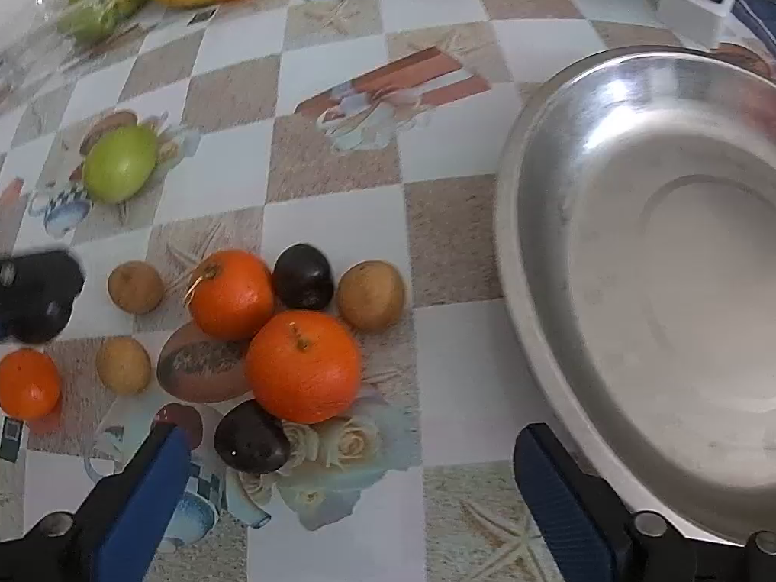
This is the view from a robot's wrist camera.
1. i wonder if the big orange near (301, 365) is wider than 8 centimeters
no
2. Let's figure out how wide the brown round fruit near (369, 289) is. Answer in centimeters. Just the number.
2.5
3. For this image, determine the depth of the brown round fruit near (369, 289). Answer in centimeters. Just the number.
16.4
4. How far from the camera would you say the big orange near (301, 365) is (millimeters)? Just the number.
147
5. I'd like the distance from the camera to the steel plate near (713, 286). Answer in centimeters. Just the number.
15.3
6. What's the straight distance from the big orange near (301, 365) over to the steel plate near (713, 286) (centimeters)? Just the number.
17.1
